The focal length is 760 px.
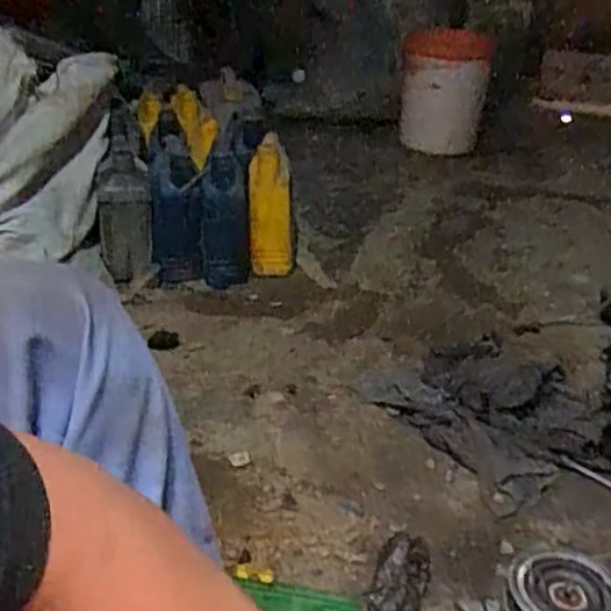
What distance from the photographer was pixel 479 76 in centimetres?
224.4

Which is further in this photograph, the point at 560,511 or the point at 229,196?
the point at 229,196

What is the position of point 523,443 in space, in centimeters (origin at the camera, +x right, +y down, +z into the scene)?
(34.2, 21.6, 120.8)

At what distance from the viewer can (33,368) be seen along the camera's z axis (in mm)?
374

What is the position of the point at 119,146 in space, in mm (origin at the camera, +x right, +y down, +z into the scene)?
(-391, -333, 1593)

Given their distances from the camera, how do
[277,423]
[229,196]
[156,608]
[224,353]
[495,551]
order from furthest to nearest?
[229,196] > [224,353] > [277,423] > [495,551] > [156,608]

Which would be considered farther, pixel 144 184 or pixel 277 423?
pixel 144 184

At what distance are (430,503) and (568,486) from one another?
0.211 m

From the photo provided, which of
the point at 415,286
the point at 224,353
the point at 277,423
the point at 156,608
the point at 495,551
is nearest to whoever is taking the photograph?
the point at 156,608

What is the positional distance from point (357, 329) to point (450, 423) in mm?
319

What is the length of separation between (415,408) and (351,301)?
349 mm

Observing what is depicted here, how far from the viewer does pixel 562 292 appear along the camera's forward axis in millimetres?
1887

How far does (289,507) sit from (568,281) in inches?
42.54

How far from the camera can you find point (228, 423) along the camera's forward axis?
123.7 cm

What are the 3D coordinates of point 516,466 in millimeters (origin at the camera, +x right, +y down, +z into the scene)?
(316, 242, 1156)

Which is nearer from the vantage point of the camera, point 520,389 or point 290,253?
point 520,389

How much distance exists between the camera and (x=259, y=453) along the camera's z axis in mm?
1174

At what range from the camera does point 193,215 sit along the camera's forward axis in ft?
5.235

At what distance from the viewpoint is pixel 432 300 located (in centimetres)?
191.5

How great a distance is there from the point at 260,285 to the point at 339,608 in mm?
837

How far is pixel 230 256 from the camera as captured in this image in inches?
63.79

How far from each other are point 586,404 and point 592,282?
28.90 inches

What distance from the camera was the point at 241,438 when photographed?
1203 millimetres
